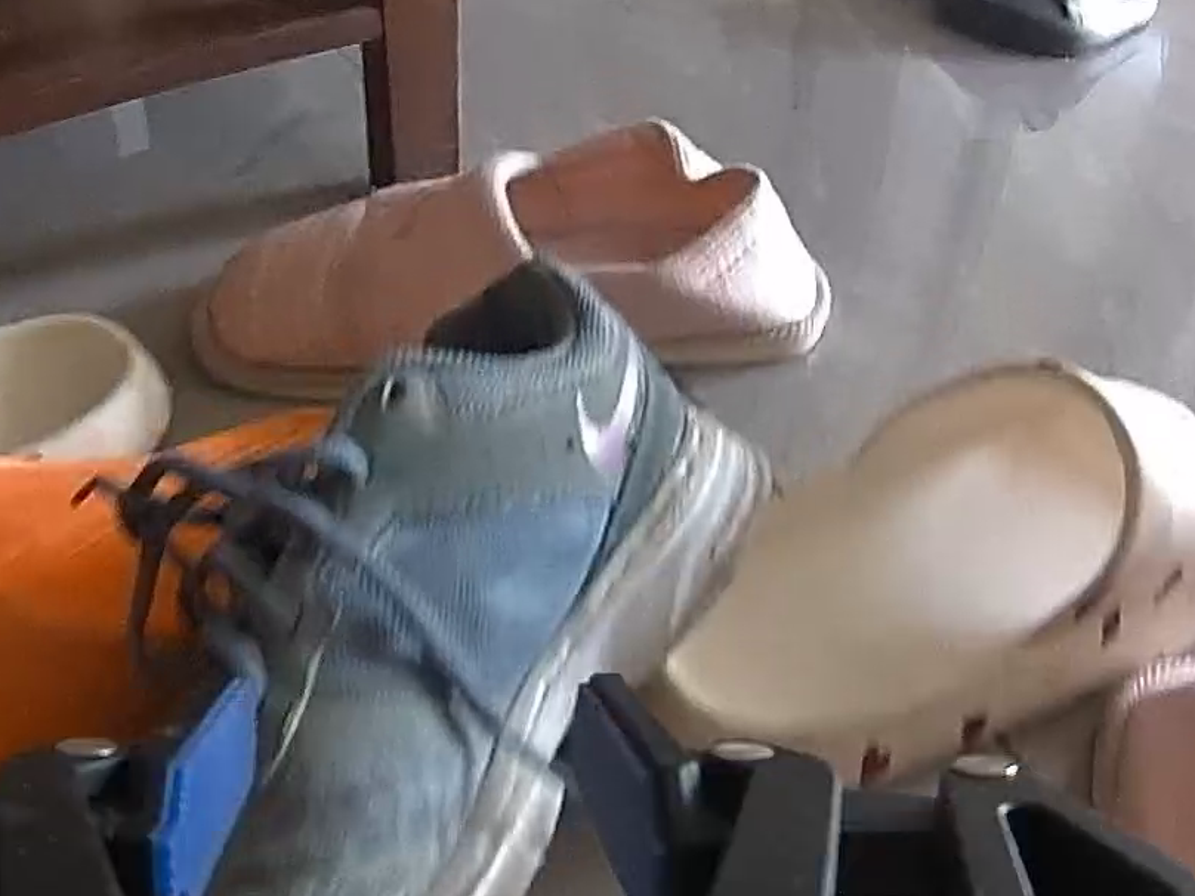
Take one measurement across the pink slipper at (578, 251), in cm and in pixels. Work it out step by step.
Actual span ≈ 21.6 cm
Endpoints: (216, 279), (796, 235)
Span in the image = √((796 - 216)² + (279 - 235)²) = 582 px
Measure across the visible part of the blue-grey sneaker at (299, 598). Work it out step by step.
Actual span ≈ 10.1 cm
Endpoints: (126, 491), (552, 754)
Span in the image = √((552 - 126)² + (754 - 491)²) = 501 px
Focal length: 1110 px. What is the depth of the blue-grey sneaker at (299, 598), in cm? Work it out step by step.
Distance from the camera = focal length × actual span / span in the image = 1110 × 10.1 / 501 = 22.4 cm
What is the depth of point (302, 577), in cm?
19.9
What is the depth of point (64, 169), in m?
0.537
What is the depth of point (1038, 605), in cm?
26.2
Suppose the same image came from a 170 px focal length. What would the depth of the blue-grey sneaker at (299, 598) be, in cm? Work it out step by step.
Distance from the camera = focal length × actual span / span in the image = 170 × 10.1 / 501 = 3.4 cm
